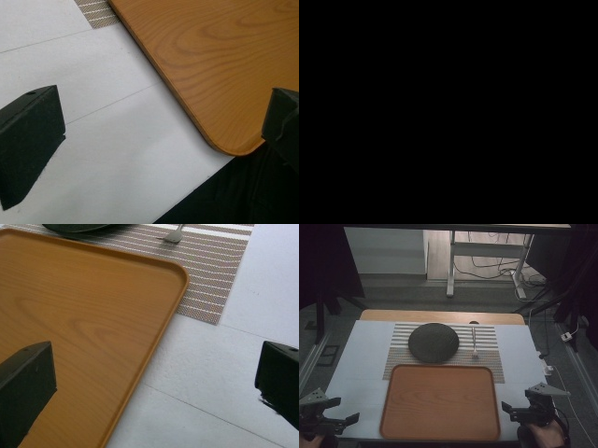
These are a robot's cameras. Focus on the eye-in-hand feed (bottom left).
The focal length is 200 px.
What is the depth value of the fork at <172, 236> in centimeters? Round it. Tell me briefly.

The fork at <172, 236> sits about 31 cm away.

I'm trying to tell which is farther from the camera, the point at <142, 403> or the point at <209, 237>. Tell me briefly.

That's the point at <209, 237>.

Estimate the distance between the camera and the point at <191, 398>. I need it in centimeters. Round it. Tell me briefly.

Estimated at 18 cm.

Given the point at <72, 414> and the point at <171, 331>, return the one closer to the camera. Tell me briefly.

That would be the point at <72, 414>.

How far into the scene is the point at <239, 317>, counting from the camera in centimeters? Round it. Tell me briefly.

Close to 23 cm.

